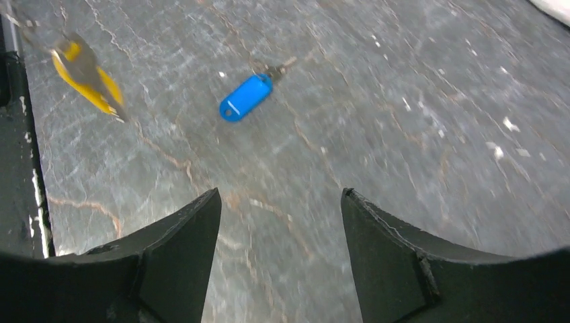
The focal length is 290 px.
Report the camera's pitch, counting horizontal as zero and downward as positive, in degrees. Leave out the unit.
75
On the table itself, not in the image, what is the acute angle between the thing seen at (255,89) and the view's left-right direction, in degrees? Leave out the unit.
41
